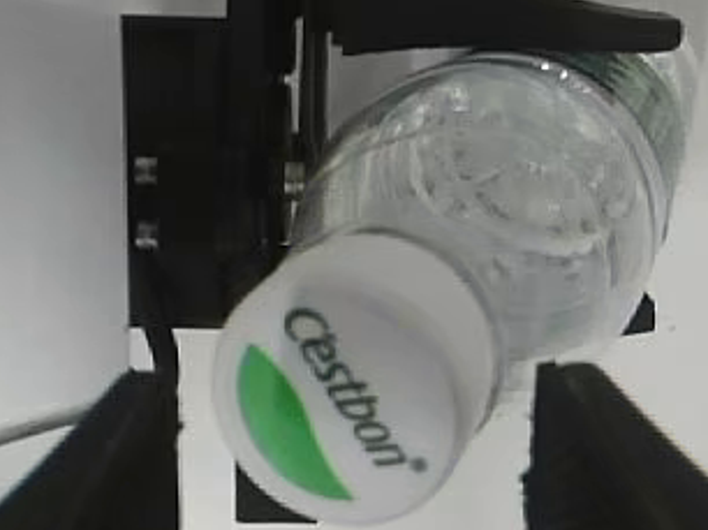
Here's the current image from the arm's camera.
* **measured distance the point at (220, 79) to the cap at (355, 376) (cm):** 10.2
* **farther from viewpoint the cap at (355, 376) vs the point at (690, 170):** point at (690, 170)
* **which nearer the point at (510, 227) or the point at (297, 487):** point at (297, 487)
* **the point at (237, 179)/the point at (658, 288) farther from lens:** point at (658, 288)
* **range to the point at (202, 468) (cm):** 36.4
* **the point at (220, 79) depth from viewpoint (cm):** 21.1
